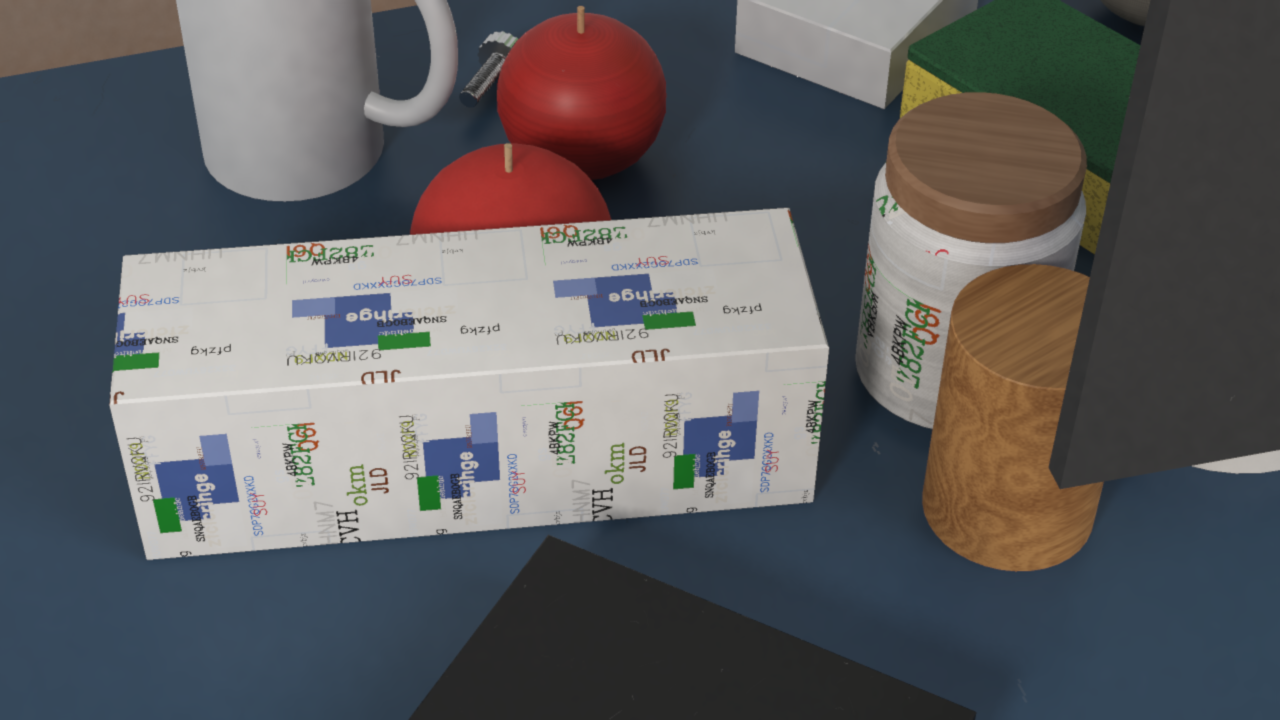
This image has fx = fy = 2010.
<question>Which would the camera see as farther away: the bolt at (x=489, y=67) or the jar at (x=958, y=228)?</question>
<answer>bolt</answer>
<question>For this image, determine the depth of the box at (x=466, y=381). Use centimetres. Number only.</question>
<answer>58.9</answer>
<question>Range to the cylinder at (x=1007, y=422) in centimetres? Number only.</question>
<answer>58.4</answer>
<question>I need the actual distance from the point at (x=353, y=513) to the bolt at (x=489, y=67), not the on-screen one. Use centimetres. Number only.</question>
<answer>24.0</answer>
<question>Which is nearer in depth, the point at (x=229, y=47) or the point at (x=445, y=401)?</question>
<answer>point at (x=445, y=401)</answer>
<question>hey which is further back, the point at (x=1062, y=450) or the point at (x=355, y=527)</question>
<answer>point at (x=355, y=527)</answer>
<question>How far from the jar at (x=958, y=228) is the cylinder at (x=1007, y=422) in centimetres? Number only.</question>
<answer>6.3</answer>
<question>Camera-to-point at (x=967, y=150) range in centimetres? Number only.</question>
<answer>62.0</answer>
